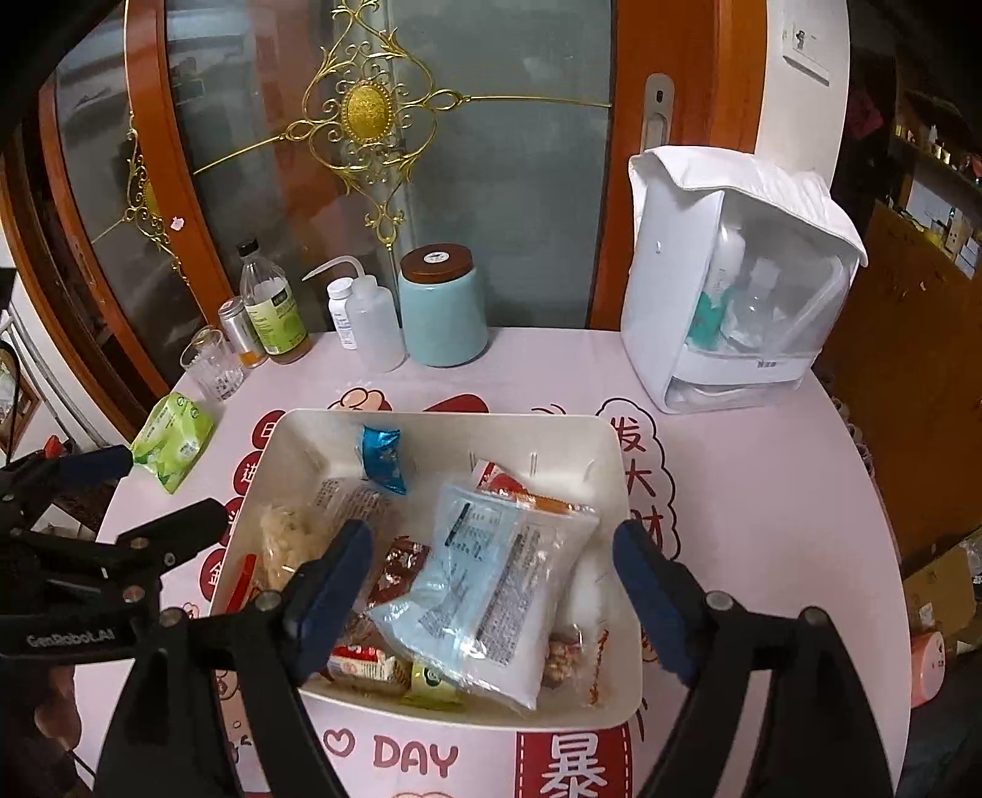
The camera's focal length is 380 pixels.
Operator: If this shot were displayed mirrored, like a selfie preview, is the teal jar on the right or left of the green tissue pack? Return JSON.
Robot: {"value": "left"}
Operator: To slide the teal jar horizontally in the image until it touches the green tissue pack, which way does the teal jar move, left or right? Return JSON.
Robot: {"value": "left"}
